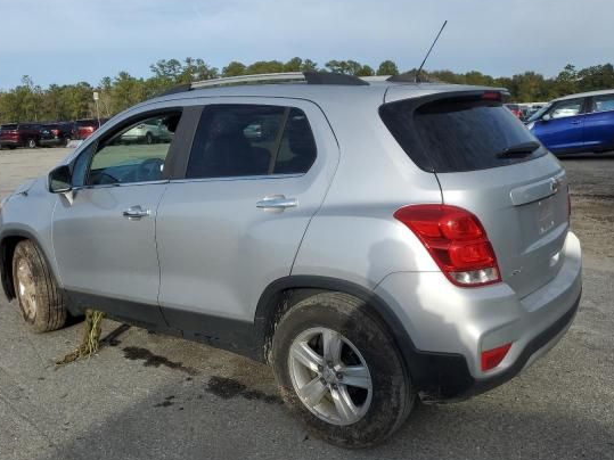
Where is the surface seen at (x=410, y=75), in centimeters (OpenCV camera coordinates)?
(58, -87, 354)

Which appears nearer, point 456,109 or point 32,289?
point 456,109

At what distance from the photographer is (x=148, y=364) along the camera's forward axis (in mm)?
4124

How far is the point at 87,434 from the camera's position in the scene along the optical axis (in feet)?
10.6

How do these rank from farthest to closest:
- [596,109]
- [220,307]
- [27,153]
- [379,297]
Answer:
[27,153]
[596,109]
[220,307]
[379,297]

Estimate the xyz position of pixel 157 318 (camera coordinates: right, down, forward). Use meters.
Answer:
(-0.90, 0.53, 3.75)

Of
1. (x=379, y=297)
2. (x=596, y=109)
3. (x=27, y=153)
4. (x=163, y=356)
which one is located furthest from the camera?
(x=27, y=153)

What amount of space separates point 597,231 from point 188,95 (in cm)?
586

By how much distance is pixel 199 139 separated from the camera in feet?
11.6

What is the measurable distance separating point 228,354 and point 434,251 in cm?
207

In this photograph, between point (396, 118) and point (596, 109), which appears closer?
point (396, 118)

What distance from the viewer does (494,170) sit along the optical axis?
287 cm

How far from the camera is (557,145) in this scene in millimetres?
14944

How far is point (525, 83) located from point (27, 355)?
71.9 metres

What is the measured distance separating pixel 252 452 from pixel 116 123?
2249 mm

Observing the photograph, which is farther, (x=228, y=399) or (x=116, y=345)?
(x=116, y=345)

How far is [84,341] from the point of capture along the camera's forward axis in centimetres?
432

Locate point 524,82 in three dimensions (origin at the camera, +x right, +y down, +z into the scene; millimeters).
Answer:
(24031, -16297, 69877)

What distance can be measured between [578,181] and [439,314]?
407 inches

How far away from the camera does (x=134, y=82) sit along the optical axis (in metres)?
60.3

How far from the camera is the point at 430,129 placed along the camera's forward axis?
114 inches

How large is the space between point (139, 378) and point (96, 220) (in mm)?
1039

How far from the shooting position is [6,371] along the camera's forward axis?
13.3ft
